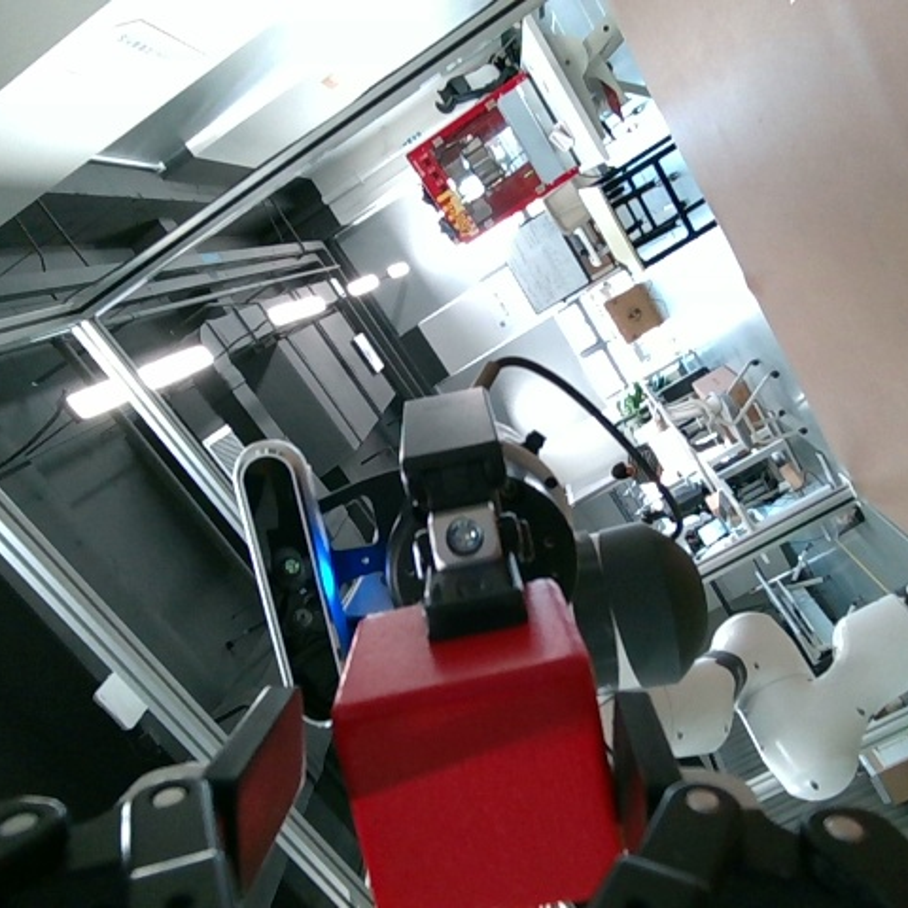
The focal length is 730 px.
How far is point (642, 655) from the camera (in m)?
0.360
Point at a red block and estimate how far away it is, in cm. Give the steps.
Position in the image: (470, 738)
Endpoints: (346, 783), (600, 732)
Size in the image = sqrt((600 - 346)**2 + (783 - 732)**2) = 259 px
Real size ~ 5.6 cm
Depth = focal length * real size / size in the image = 730 * 5.6 / 259 = 15.8 cm
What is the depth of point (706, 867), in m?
0.096
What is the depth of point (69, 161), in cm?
315.7
